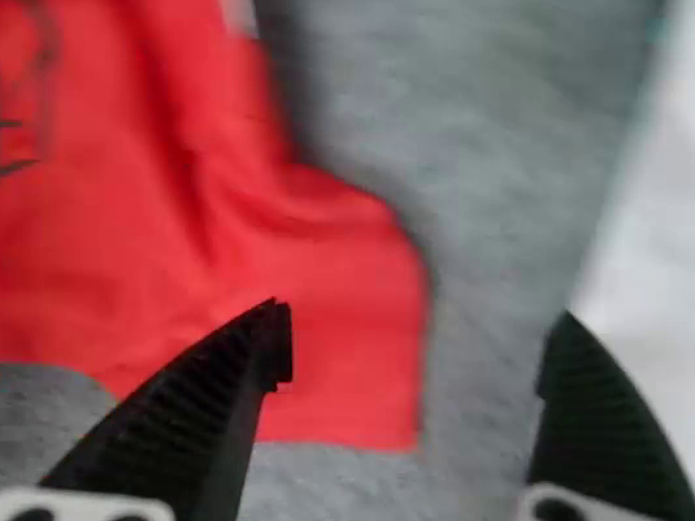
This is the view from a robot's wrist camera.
### Depth estimate for pixel (250, 360), please. Use cm. Digits only.
11.5

### depth of pixel (465, 9)
Use cm. Digits only.
17.4

### Give me the range from the camera to pixel (279, 464). Use cm. Digits only.
24.9

### Ranking pixel (64, 57) and pixel (429, 287) by distance from the camera, which comes out farther?
pixel (429, 287)

### What depth would a depth sensor at the camera report for pixel (476, 207) in cm? Digits only.
20.0

